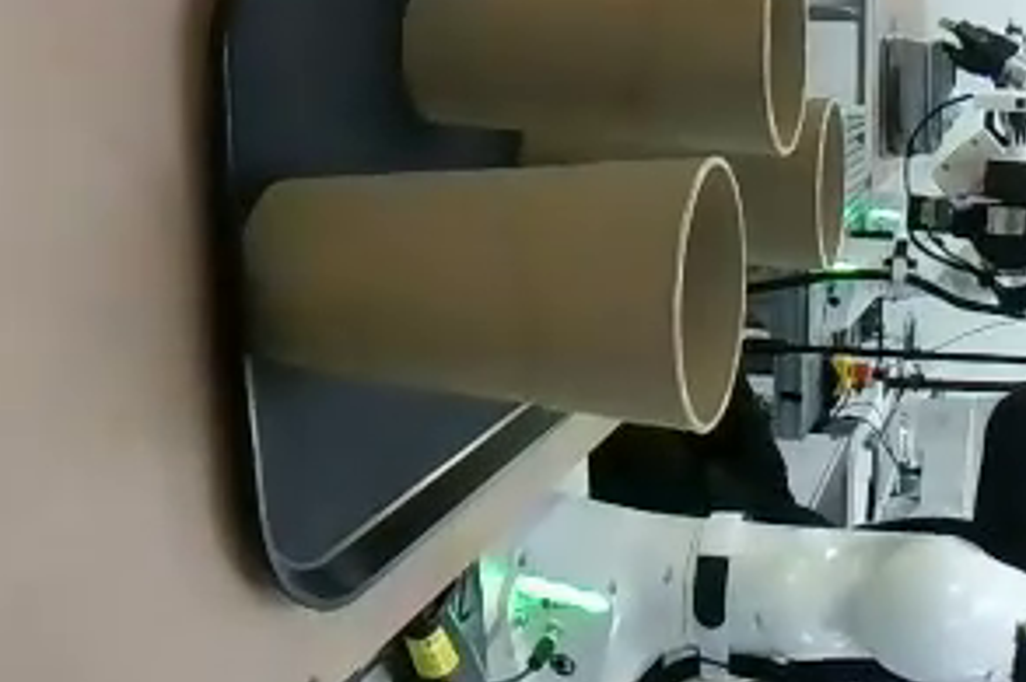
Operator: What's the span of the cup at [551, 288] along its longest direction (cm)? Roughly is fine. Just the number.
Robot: 17
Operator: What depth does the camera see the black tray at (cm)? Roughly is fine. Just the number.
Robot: 48
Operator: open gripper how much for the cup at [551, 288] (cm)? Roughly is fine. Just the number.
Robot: 7
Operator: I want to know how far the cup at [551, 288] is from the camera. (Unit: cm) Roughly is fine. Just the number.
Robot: 37
